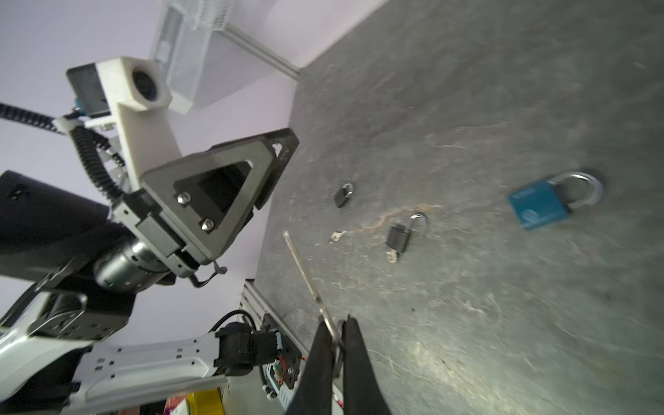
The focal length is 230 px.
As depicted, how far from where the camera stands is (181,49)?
542 mm

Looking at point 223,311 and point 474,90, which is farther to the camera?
point 223,311

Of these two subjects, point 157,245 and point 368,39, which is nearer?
point 157,245

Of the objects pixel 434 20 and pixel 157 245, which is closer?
pixel 157 245

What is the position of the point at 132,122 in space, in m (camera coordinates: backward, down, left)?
(-0.162, -0.050, 0.141)

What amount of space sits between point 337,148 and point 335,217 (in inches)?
5.99

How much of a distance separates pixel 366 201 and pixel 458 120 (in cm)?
18.7

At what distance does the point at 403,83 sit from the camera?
41.3 cm

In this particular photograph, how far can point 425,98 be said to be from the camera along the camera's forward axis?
1.205ft

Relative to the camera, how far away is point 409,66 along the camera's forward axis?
1.341 feet

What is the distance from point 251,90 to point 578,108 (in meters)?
0.819

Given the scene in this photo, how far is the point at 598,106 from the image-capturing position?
0.697 feet

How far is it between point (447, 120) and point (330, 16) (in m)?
0.476

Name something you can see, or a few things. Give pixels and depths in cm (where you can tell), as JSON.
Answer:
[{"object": "silver key", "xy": [306, 273]}, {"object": "small loose key", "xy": [337, 236], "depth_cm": 46.9}]

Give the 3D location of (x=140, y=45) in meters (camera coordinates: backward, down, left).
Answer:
(-0.626, -0.388, 0.528)

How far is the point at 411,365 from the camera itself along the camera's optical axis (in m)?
0.300

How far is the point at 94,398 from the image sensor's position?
34.2 cm

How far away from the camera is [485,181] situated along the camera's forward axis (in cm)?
27.5
